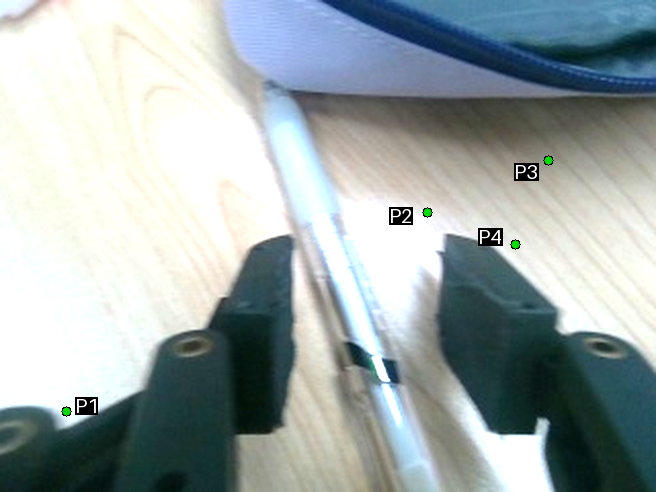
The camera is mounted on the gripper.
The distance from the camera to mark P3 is 126mm.
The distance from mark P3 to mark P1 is 140mm.
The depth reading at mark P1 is 102mm.
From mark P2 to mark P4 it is 24mm.
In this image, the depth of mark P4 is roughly 117mm.
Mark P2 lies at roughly 121mm from the camera.
